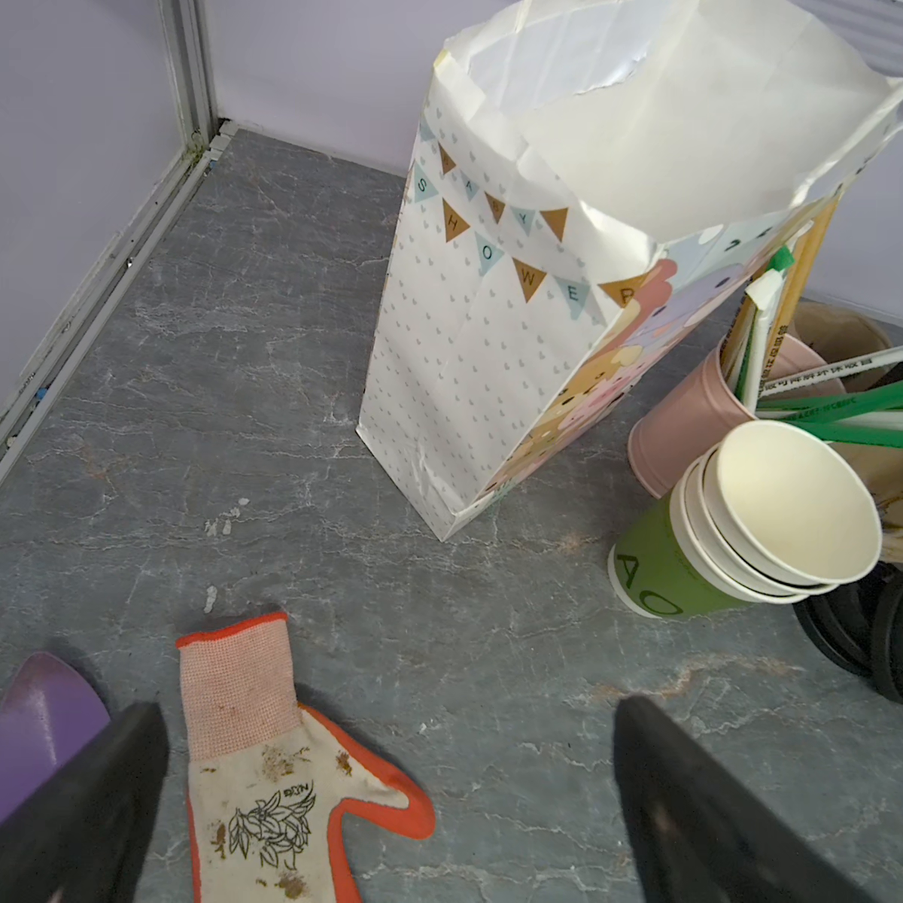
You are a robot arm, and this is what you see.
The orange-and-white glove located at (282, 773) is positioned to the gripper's left.
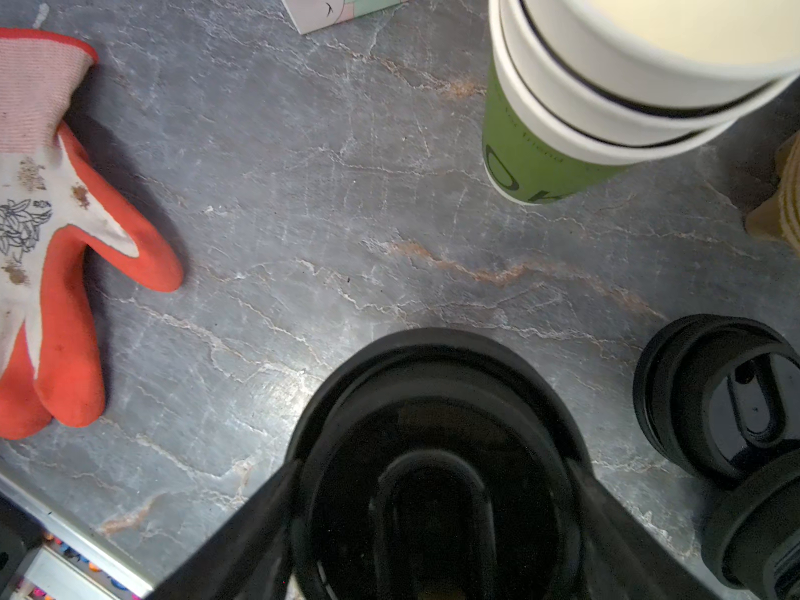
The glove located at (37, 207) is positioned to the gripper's left.
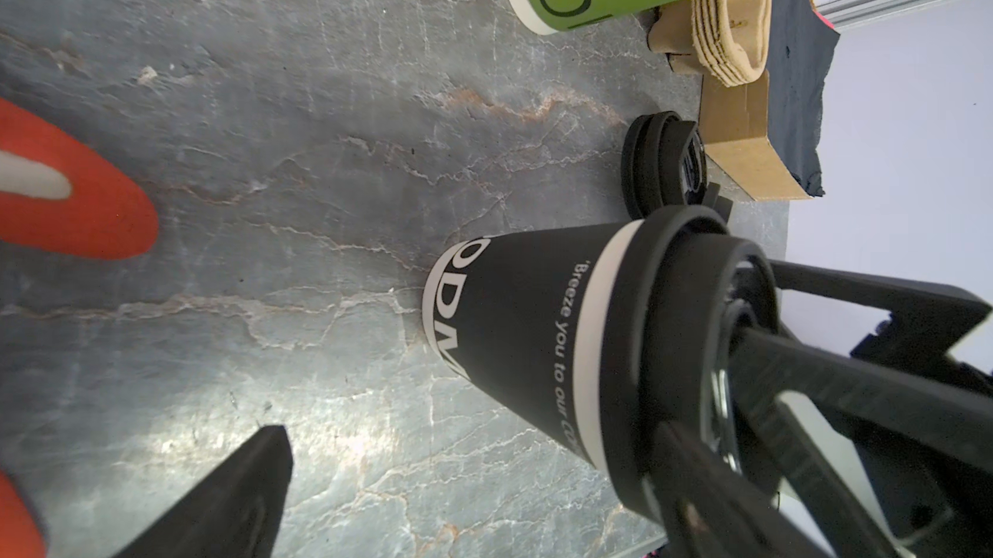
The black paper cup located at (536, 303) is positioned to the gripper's right.
